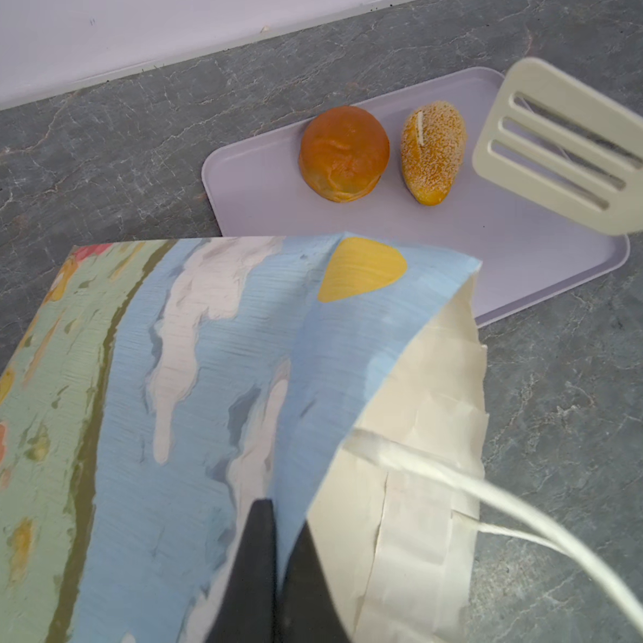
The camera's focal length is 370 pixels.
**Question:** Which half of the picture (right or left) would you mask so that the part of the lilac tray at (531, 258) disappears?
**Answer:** right

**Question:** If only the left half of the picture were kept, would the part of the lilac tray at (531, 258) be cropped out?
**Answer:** yes

